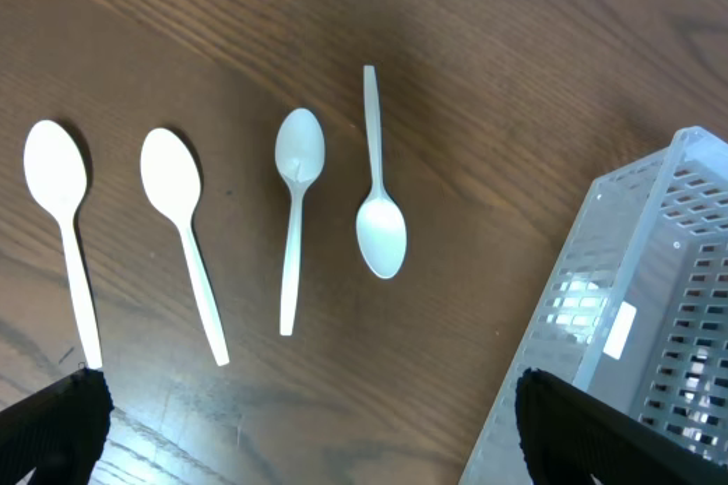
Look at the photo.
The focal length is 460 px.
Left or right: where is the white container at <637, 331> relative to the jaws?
Right, judging by the image.
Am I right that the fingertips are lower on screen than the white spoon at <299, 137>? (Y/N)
Y.
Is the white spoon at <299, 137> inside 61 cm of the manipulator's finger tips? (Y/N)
Y
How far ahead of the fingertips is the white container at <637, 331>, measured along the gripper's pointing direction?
Around 22.1 cm to go.
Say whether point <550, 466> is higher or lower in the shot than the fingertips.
In the shot, point <550, 466> appears lower than the fingertips.
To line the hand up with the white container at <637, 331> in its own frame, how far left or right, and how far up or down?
Move the gripper 26.6 cm right and 15.8 cm down.
